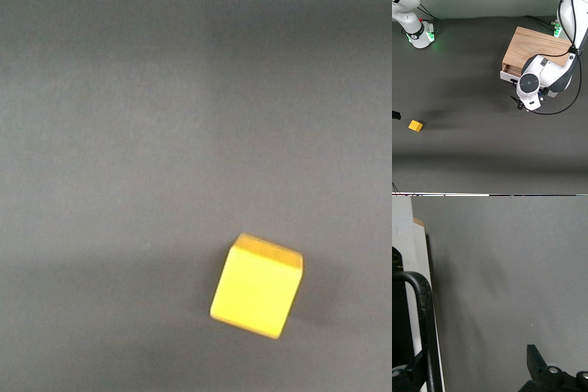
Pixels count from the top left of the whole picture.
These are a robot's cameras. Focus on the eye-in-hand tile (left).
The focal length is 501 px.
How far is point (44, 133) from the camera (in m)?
0.363
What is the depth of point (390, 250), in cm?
36.8
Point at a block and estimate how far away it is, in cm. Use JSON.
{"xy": [257, 288], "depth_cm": 33.0}
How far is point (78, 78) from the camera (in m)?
0.354
